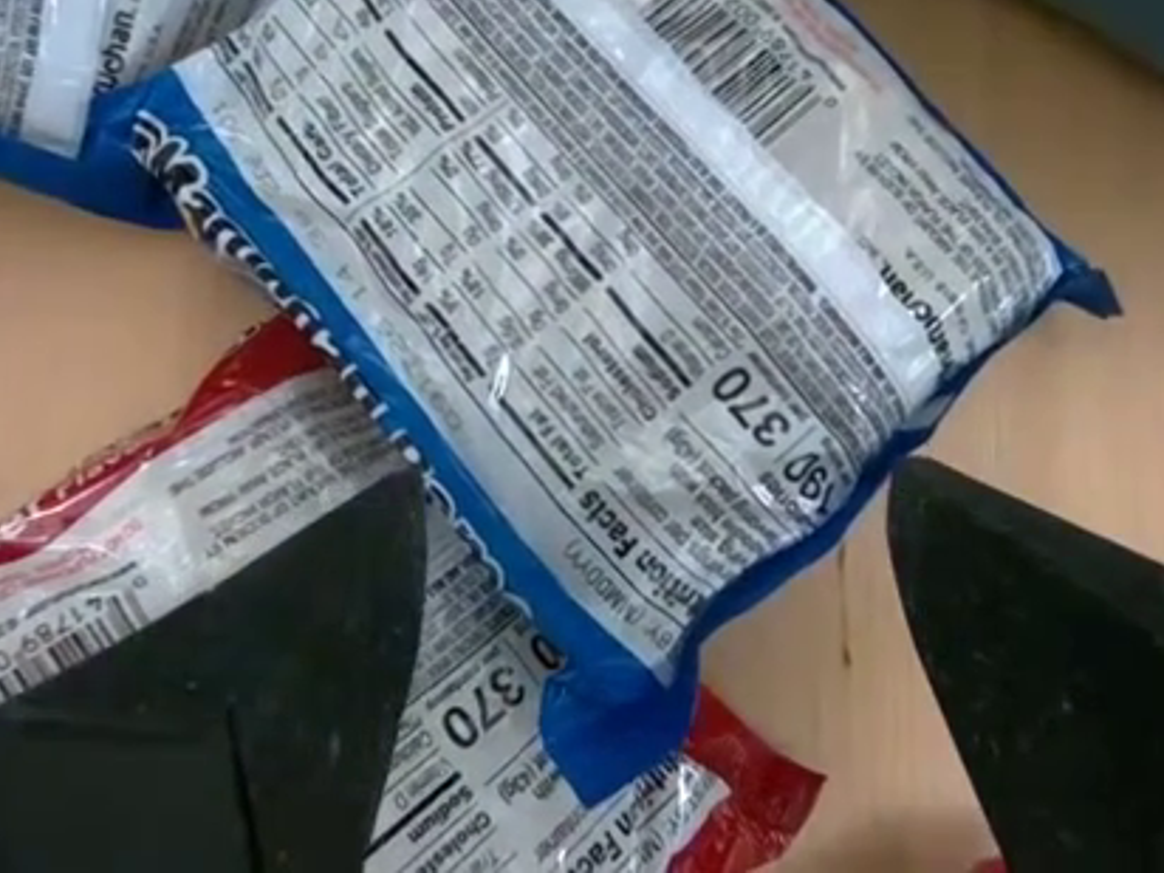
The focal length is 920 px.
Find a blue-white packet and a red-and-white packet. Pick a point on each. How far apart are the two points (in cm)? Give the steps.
Blue-white packet: pixel (662, 266), depth ~ 12.2 cm
Red-and-white packet: pixel (235, 473), depth ~ 12.7 cm
Gap across the image ~ 6.5 cm
Depth gap = 12.7 - 12.2 = 0.5 cm
Total distance = sqrt(gap across the image**2 + depth gap**2) = sqrt(6.5**2 + 0.5**2) = 6.5 cm
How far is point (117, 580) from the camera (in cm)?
11.5
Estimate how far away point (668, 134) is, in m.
0.126
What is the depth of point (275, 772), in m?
0.064
